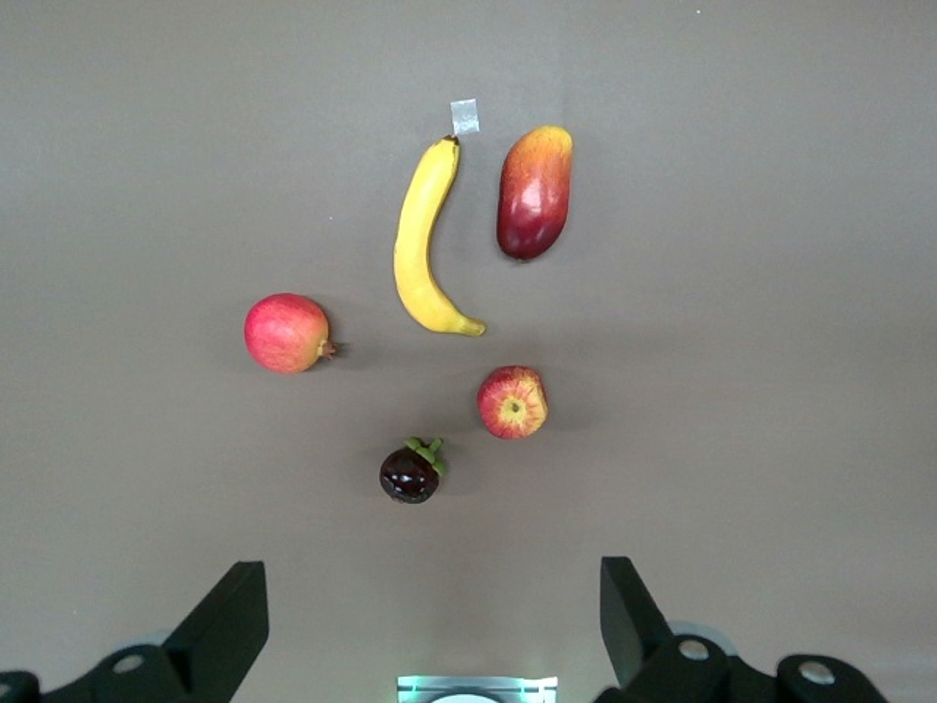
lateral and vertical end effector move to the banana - 1 inch to the left, 3 inches up
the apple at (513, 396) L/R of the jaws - right
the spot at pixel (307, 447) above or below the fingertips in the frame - above
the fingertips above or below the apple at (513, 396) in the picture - below
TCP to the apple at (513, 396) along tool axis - 15 inches
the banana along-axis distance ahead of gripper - 15 inches
